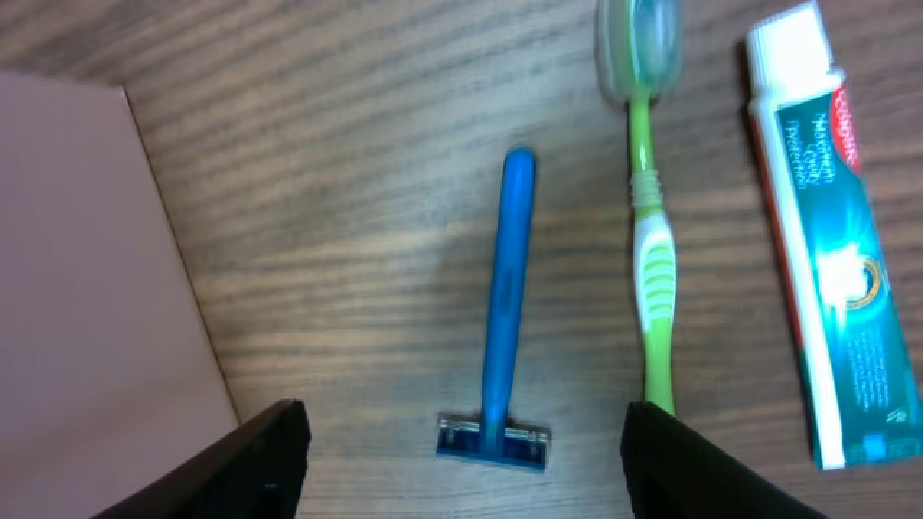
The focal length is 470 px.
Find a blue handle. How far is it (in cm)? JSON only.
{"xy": [511, 250], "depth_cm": 15.4}
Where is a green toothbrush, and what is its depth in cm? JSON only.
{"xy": [639, 28], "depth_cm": 12.5}
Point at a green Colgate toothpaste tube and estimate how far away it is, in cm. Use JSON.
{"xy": [844, 312], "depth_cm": 13.6}
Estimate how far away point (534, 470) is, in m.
0.175
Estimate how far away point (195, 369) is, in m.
0.179
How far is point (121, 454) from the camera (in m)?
0.143
